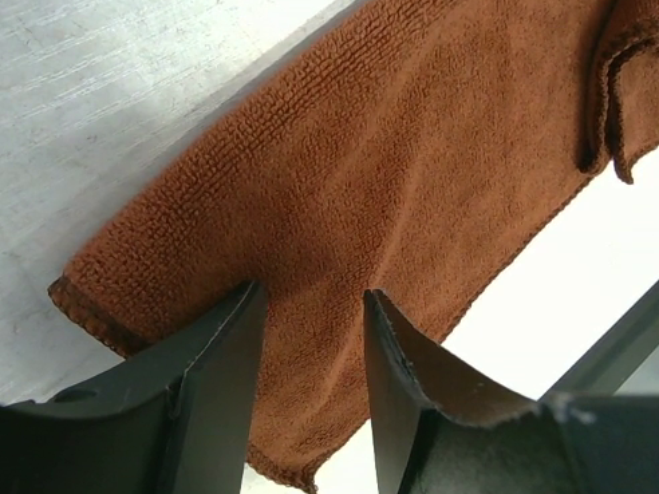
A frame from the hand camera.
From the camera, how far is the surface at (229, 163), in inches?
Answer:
In this image, the depth of the surface at (229, 163) is roughly 4.8 inches.
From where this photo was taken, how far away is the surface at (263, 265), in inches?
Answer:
The depth of the surface at (263, 265) is 5.7 inches.
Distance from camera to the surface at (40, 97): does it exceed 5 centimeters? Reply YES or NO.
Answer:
YES
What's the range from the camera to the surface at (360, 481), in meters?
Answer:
The camera sees the surface at (360, 481) at a depth of 0.258 meters.
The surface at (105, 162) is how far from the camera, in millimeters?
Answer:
In camera coordinates, the surface at (105, 162) has a depth of 112 millimeters.
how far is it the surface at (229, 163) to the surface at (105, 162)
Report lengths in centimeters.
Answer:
Measured in 3D, the distance from the surface at (229, 163) to the surface at (105, 162) is 2.7 centimeters.
